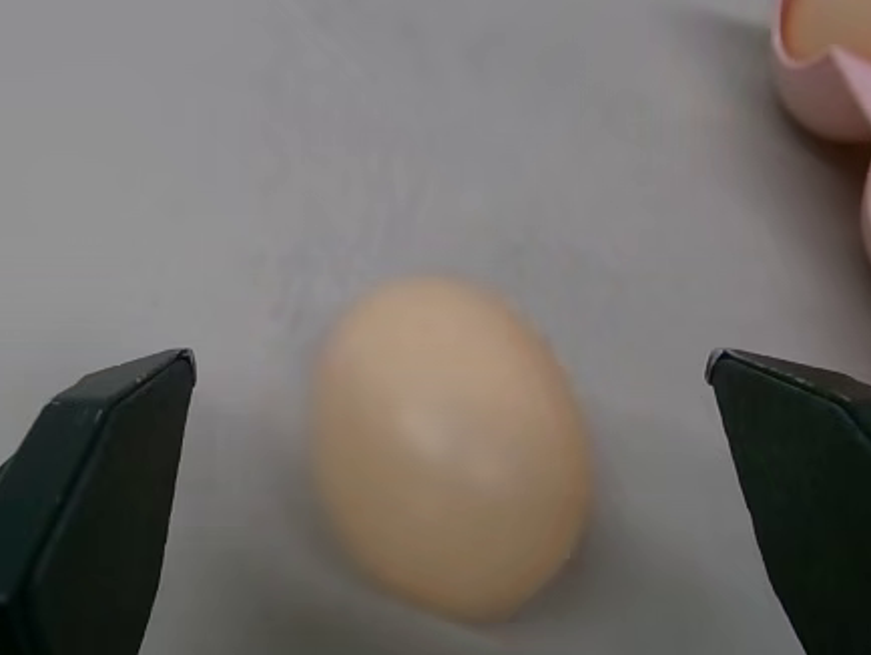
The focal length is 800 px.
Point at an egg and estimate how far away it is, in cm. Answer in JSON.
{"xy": [450, 453], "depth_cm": 10.3}
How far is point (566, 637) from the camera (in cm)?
11.0
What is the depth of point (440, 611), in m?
0.11
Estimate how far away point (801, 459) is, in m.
0.08
